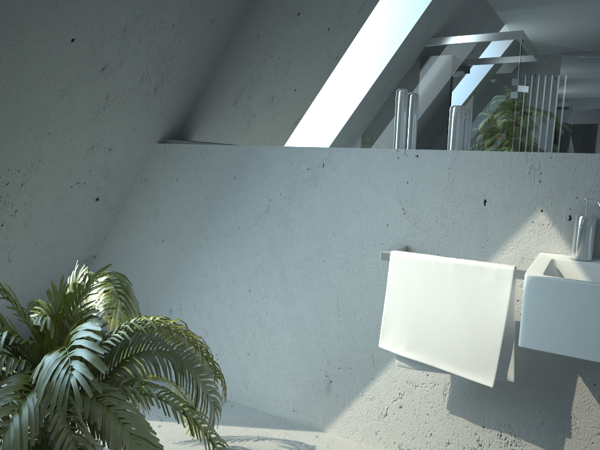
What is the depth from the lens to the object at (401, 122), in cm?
200.0
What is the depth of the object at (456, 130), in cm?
189.9
